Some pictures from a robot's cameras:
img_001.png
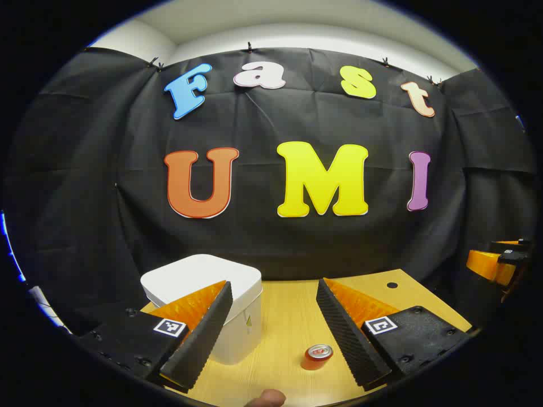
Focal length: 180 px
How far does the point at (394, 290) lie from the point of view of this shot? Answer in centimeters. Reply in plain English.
Close to 51.5cm.

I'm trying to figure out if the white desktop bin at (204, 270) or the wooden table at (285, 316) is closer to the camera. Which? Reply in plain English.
The white desktop bin.

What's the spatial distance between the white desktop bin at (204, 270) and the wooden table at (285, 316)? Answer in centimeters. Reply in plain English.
Just about 34.2cm.

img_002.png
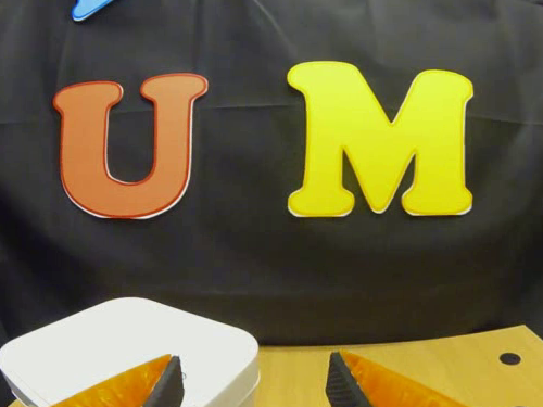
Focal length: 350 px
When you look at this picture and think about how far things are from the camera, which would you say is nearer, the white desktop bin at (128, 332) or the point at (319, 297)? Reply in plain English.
It's the white desktop bin at (128, 332).

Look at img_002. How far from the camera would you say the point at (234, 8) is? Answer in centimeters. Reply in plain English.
About 53.4cm.

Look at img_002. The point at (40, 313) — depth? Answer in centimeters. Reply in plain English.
I'd estimate 57.6cm.

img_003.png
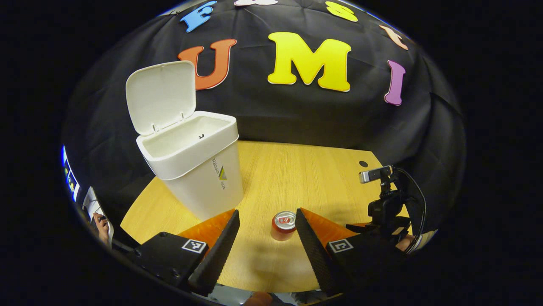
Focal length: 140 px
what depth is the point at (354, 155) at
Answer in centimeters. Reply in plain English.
About 61.8cm from the camera.

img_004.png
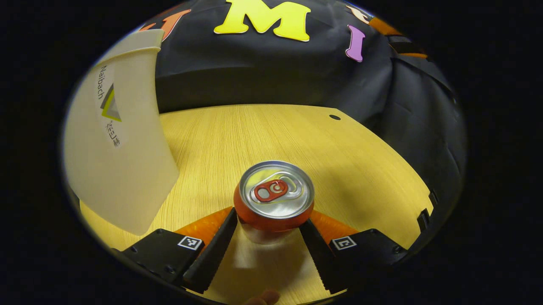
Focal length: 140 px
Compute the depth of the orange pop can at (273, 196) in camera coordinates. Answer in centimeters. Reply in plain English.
That's 8.6cm.

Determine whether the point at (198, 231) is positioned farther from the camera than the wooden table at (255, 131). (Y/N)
N.

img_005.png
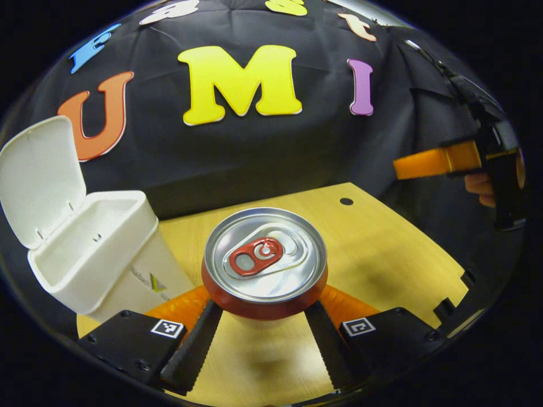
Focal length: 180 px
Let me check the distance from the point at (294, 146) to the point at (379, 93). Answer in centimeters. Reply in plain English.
Around 42.8cm.

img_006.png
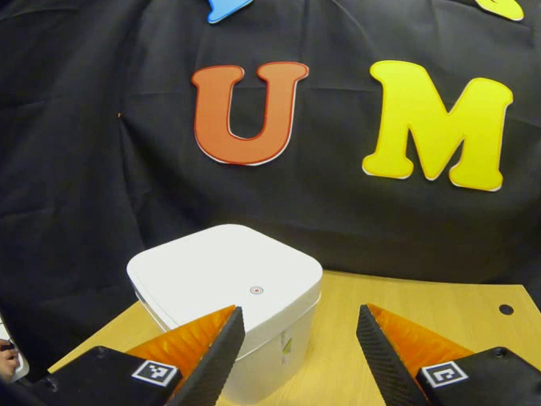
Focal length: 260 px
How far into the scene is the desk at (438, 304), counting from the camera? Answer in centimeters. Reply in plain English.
That's 50.3cm.

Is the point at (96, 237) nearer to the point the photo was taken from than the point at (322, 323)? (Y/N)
N.

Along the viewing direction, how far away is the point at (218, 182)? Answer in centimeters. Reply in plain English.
It's about 62.6cm away.

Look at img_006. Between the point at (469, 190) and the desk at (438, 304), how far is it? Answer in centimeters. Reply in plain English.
~34.3cm

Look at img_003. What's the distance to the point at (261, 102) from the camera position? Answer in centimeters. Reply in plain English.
The point at (261, 102) sits about 50.3cm away.

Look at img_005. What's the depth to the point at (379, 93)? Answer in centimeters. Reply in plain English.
Somewhere near 45.8cm.

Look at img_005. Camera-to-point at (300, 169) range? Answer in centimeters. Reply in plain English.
About 61.5cm from the camera.

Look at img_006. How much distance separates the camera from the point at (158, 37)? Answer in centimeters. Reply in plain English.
Its depth is about 57.7cm.

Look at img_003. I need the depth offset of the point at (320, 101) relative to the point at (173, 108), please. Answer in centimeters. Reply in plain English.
The gap is 21.5cm.

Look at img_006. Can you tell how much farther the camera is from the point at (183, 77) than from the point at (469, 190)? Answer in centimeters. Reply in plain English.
16.9cm farther.

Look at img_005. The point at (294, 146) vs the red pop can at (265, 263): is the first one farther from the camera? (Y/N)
Y.

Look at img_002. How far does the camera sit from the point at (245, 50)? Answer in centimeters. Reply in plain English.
About 53.9cm from the camera.

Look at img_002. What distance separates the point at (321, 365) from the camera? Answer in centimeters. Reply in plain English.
Somewhere near 58.2cm.

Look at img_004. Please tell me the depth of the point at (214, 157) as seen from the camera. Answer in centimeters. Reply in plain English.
Estimated at 25.3cm.

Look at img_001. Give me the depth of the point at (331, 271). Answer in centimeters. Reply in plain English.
It's roughly 65.2cm from the lens.

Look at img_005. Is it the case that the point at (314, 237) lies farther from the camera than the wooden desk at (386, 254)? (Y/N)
N.

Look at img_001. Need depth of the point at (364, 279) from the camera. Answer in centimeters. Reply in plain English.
I'd say 62.7cm.

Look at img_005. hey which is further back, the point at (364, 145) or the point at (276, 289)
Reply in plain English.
My answer is the point at (364, 145).

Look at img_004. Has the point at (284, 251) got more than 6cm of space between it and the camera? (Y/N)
Y.

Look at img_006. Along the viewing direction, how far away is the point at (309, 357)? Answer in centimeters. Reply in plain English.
It's 40.8cm away.

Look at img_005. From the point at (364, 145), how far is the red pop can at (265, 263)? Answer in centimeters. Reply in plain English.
69.4cm

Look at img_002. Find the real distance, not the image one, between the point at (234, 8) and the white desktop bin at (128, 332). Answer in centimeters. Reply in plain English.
About 59.5cm, straight-line.

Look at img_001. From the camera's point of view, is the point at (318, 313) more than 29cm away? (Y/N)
Y.

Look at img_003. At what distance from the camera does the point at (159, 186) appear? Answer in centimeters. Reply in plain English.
39.8cm or so.

